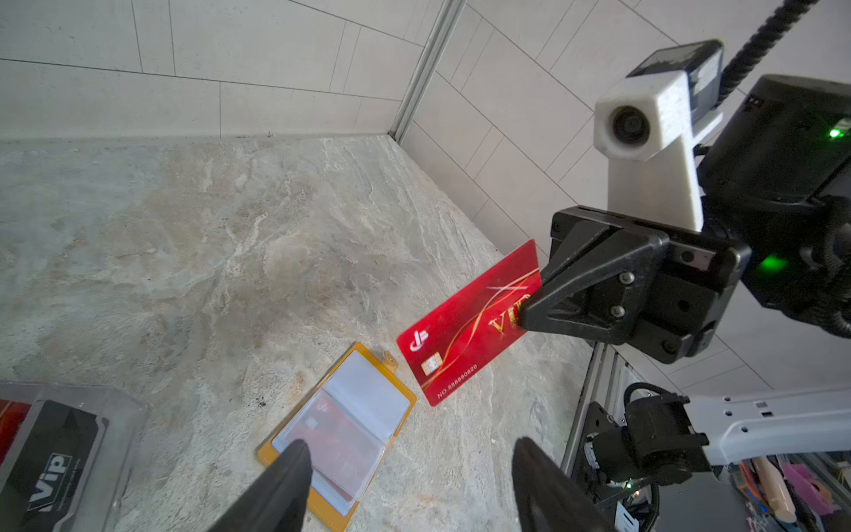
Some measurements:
Taking the black VIP card at pixel [66, 440] as reference, the red VIP card at pixel [471, 327] appears on the right side in the photo.
The vertical direction in the picture that takes the black VIP card at pixel [66, 440] to the red VIP card at pixel [471, 327] is up.
